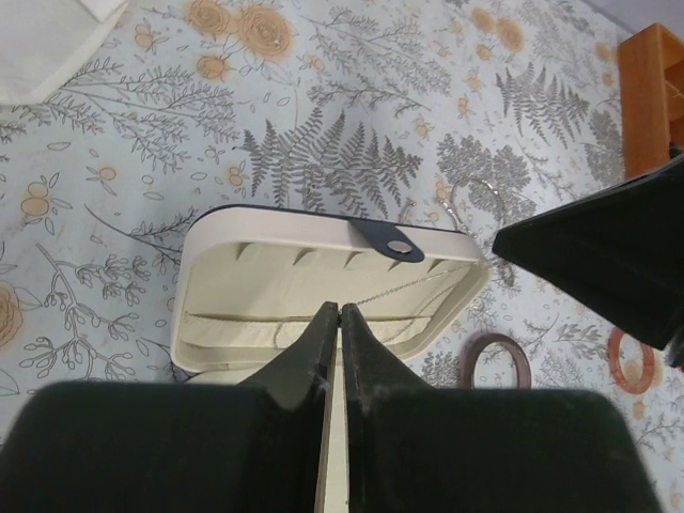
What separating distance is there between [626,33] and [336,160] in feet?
1.735

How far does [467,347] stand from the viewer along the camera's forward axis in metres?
0.355

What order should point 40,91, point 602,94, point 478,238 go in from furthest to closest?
point 602,94, point 478,238, point 40,91

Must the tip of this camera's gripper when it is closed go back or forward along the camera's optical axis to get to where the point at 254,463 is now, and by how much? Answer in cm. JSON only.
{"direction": "back", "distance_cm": 11.3}

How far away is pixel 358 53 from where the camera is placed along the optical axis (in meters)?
0.354

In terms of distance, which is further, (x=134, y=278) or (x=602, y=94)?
(x=602, y=94)

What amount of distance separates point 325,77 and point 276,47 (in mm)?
44

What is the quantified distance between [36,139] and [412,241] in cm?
22.5

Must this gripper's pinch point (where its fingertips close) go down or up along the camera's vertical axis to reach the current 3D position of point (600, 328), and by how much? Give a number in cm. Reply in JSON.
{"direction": "down", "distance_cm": 5.2}

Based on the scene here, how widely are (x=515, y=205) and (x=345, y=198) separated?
190mm

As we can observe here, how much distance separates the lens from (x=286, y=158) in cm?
30.8

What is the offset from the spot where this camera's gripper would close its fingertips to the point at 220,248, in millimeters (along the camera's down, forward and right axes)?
(-24, 16, -45)

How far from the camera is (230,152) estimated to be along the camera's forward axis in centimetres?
28.9

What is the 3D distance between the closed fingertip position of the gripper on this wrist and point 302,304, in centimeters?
6.4

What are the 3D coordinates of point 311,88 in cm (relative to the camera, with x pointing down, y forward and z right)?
(-13.8, 32.7, -2.6)

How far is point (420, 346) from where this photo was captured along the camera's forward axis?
0.276 m

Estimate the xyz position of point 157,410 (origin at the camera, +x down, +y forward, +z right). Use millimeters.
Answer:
(12, 33, -15)

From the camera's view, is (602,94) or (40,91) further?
(602,94)

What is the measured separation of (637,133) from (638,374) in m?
0.291

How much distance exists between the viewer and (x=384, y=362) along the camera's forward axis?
9.3 cm

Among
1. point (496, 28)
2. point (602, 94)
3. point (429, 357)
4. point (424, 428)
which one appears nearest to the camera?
point (424, 428)

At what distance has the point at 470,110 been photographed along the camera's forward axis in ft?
1.329

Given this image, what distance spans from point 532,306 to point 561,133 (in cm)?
21.1

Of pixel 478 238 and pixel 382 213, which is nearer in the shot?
pixel 382 213

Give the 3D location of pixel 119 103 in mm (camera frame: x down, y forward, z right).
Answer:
(-101, 262, -143)

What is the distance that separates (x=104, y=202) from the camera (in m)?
0.249

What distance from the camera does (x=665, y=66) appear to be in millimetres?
571
